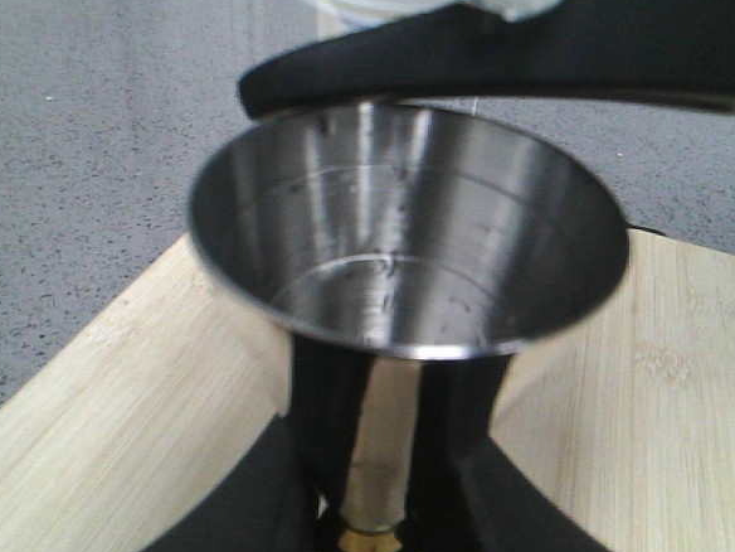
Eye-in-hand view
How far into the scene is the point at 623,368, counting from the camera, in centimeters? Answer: roughly 21.9 cm
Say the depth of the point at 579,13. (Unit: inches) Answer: roughly 2.5 in
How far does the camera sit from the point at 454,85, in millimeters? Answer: roughly 72 mm
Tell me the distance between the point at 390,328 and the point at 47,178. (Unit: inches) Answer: roughly 9.9 in
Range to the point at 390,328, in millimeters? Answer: roughly 120 mm
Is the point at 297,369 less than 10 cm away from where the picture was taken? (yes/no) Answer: yes
